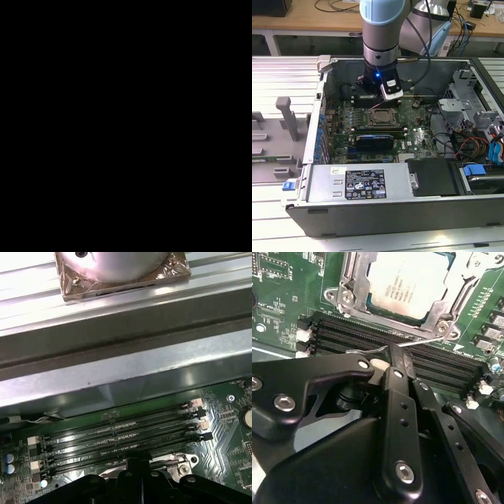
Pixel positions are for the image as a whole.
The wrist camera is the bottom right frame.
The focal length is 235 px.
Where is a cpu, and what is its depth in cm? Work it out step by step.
Location: (411, 279)
Endpoints: (373, 267), (440, 291)
Apparent size = √((440 - 373)² + (291 - 267)²) = 71 px
True size ≈ 4.5 cm
Distance = focal length × true size / apparent size = 235 × 4.5 / 71 = 14.9 cm
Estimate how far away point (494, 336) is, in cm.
16.7
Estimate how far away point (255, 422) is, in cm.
6.5
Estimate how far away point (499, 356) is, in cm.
18.6
